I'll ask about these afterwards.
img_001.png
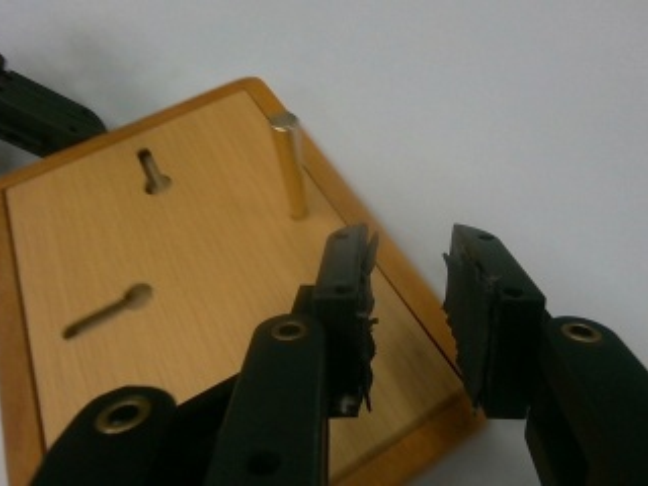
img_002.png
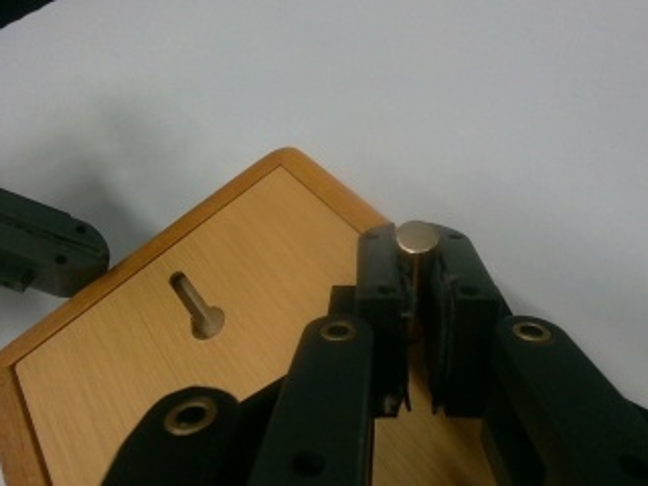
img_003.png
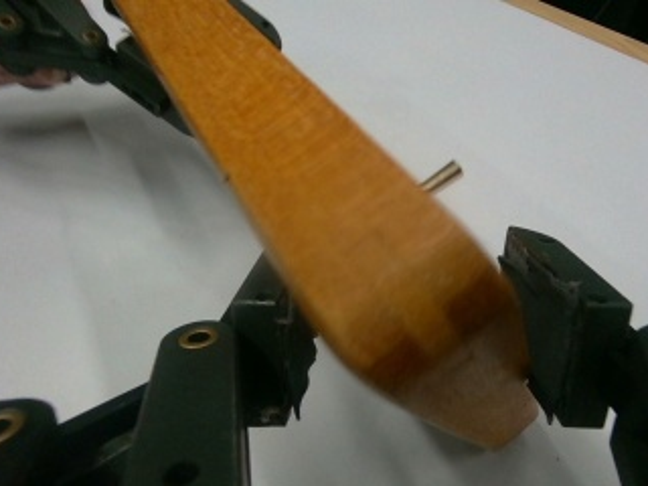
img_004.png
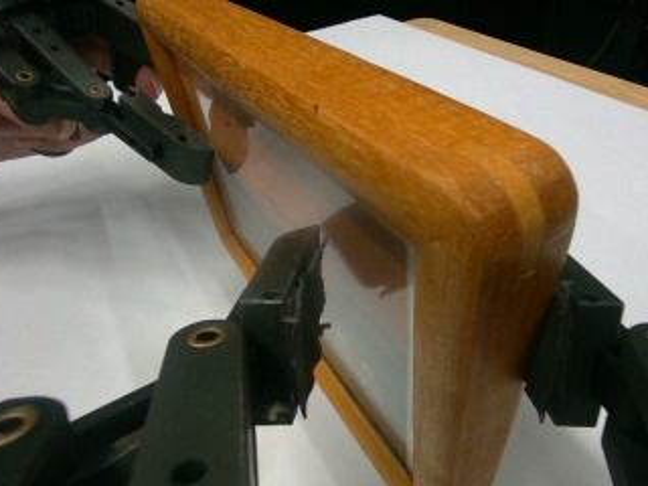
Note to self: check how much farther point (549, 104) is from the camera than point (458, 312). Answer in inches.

11.6

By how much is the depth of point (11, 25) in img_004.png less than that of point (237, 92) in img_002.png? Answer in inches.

1.9

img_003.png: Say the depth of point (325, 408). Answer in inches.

6.0

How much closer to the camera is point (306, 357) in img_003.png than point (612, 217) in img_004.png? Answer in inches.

6.5

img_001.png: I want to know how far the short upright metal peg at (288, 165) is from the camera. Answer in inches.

5.1

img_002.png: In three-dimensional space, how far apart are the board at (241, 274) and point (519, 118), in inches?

4.9

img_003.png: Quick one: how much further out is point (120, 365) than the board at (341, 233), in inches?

4.0

